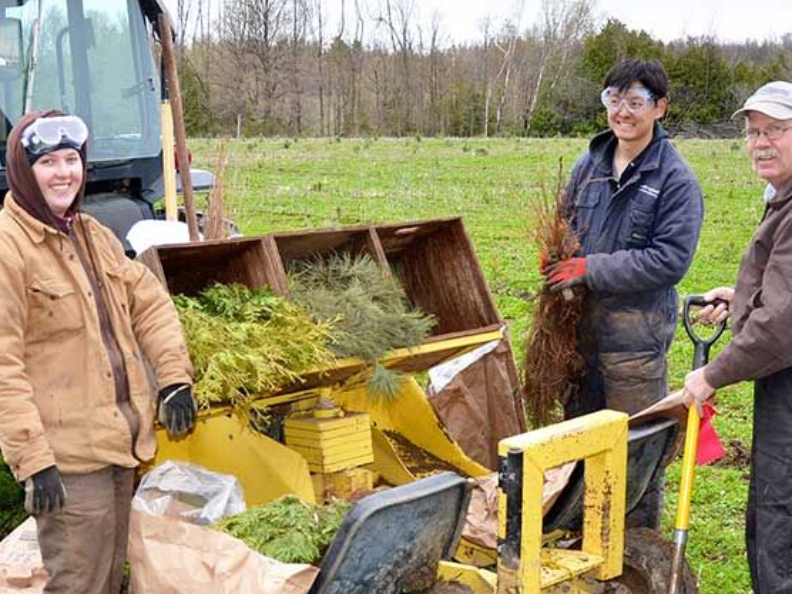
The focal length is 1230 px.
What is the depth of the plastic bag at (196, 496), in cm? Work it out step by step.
Endpoints: (138, 484), (246, 506)
Physical size ≈ 37.9 cm
Apparent size = √((246 - 138)² + (506 - 484)²) = 110 px
Distance from the camera = focal length · physical size / apparent size = 1230 · 37.9 / 110 = 423.8 cm
